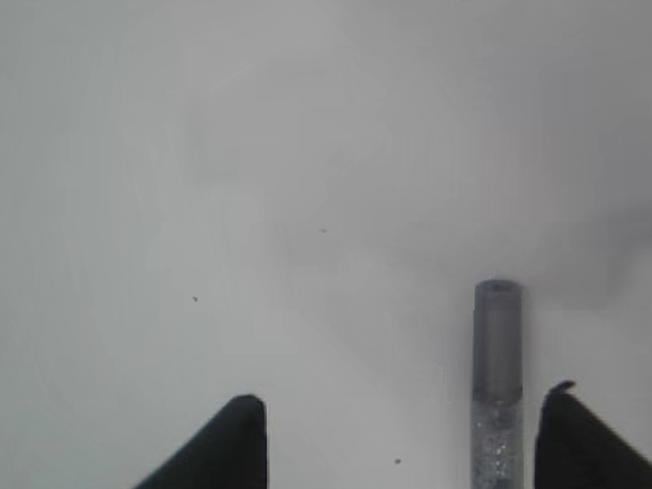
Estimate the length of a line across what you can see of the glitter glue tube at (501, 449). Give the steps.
Actual size ≈ 1.4 cm
Endpoints: (472, 449), (522, 449)
Size in pixels = 522 - 472 = 50 px
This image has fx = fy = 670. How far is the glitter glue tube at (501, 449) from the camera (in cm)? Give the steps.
Depth = focal length × actual size / size in pixels = 670 × 1.4 / 50 = 18.8 cm
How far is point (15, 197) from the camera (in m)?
0.226
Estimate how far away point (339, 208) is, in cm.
19.4
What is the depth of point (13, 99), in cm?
21.5
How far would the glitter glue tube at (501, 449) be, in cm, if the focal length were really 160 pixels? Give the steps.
Depth = focal length × actual size / size in pixels = 160 × 1.4 / 50 = 4.5 cm
